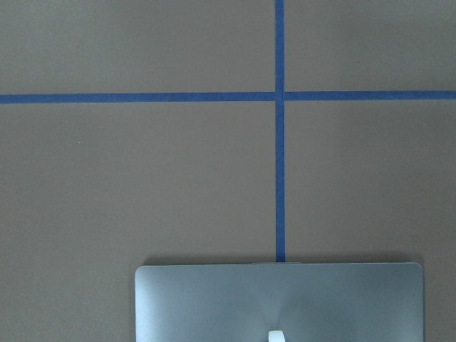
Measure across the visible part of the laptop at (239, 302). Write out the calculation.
Real size ~ 30.4 cm
Endpoints: (135, 302), (422, 302)
Size in the image = 422 - 135 = 287 px
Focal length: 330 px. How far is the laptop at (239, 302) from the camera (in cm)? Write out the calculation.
Depth = focal length * real size / size in the image = 330 * 30.4 / 287 = 35.0 cm
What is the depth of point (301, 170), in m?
0.36
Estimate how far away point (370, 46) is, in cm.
36.1
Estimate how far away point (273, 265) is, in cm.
35.2
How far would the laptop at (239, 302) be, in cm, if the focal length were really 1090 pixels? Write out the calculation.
Depth = focal length * real size / size in the image = 1090 * 30.4 / 287 = 115.5 cm
